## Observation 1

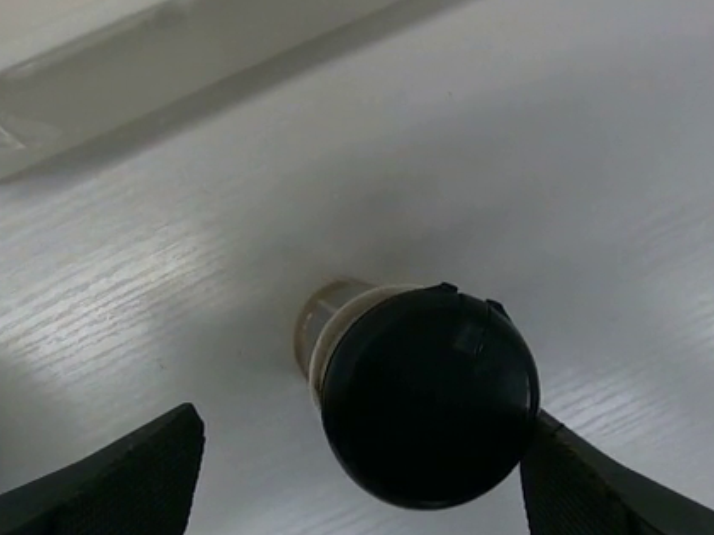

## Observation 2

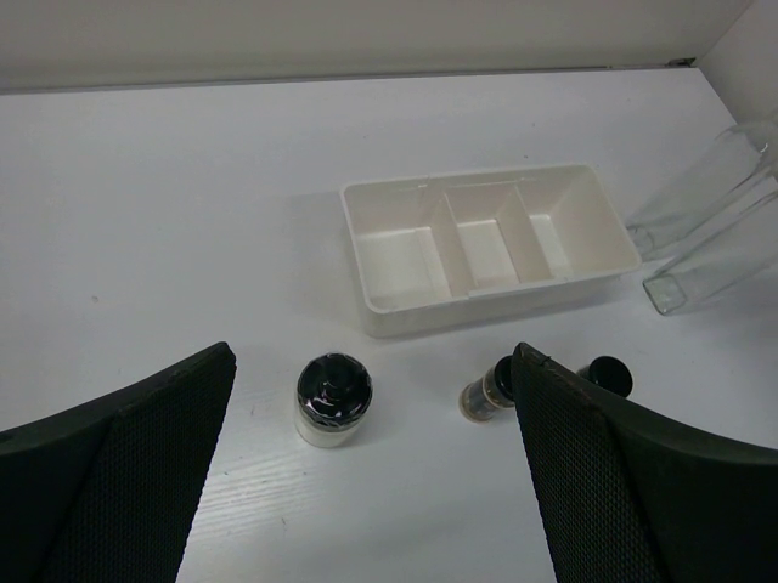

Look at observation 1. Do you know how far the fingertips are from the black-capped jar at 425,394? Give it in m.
About 0.035 m from the black-capped jar at 425,394.
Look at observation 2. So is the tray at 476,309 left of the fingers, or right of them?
For the tray at 476,309, it's right.
